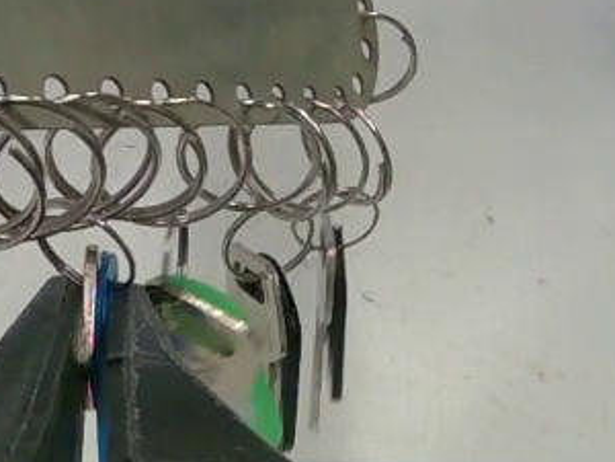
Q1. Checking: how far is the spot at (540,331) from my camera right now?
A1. Around 44.4 centimetres

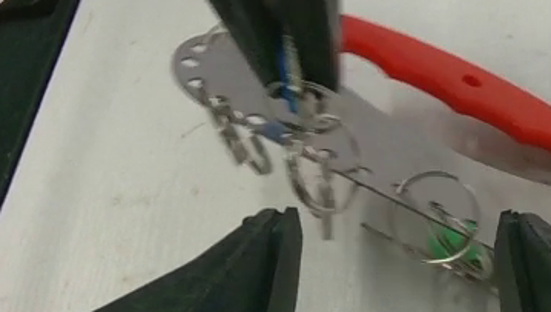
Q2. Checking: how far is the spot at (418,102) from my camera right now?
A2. Around 25.1 centimetres

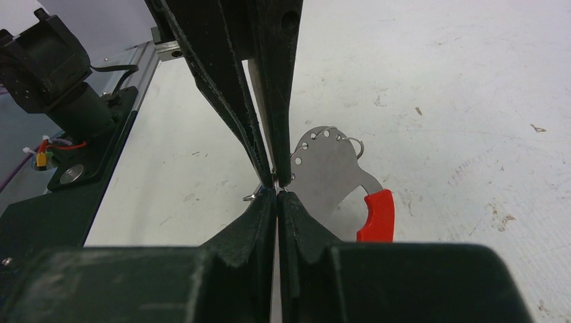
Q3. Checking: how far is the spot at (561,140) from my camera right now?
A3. Around 22.2 centimetres

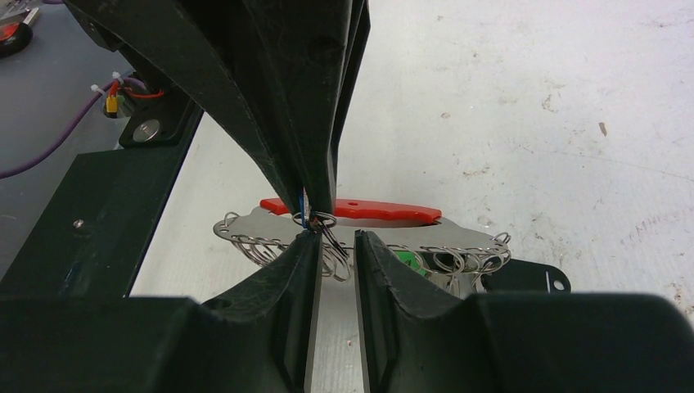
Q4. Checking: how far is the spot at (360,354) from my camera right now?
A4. Around 20.6 centimetres

